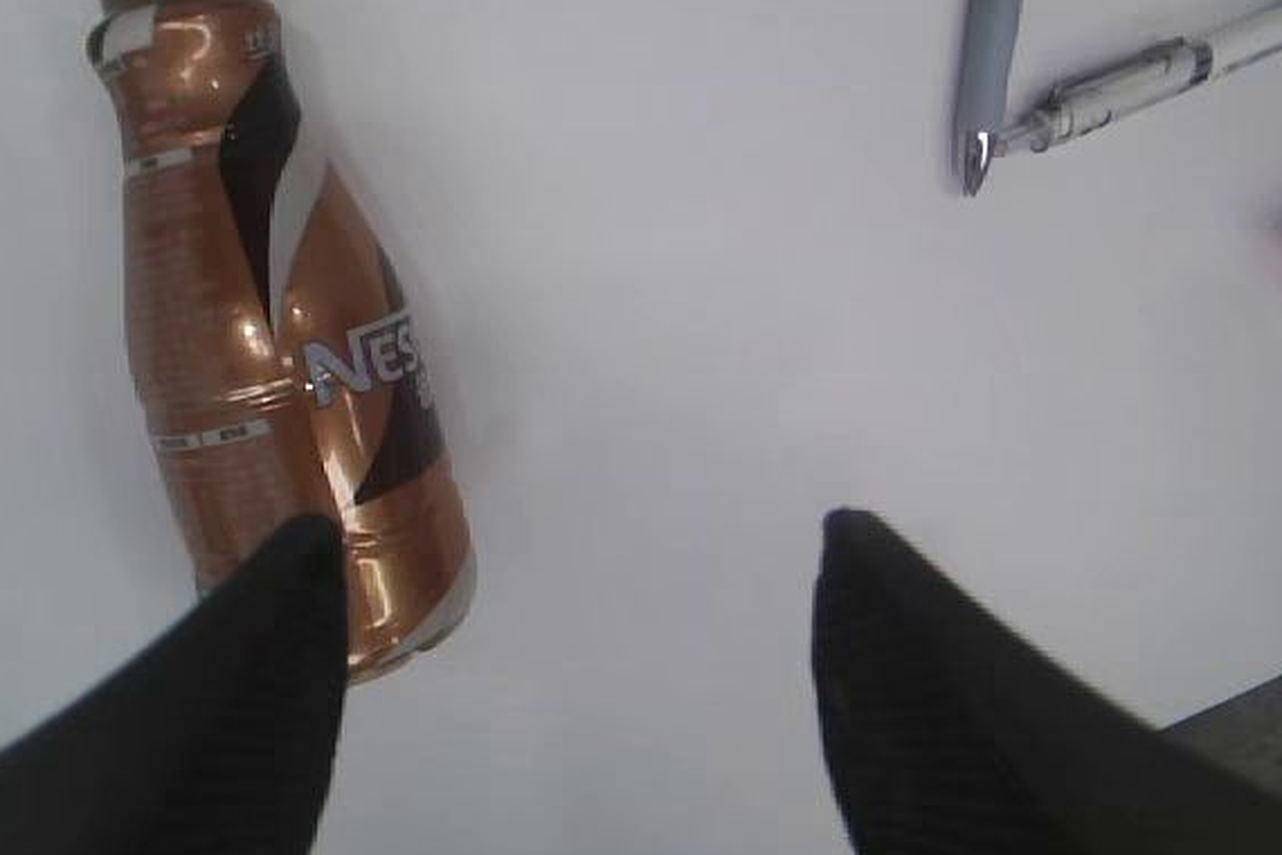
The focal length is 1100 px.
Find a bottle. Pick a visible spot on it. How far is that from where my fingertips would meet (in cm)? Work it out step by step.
Where the fingertips would meet: pixel (583, 591), depth ≈ 12.0 cm
Bottle: pixel (280, 372), depth ≈ 20.9 cm
Ahead = object depth − fingertip depth = 20.9 − 12.0 = 8.9 cm
Right of the fingertips ≈ -5.6 cm
Down from the fingertips ≈ -1.8 cm
Total distance = √(ahead² + right² + down²) = √(8.9² + (-5.6)² + (-1.8)²) = 10.7 cm
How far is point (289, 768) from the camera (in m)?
0.10
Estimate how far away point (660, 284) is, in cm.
28.0
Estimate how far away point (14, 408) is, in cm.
25.3
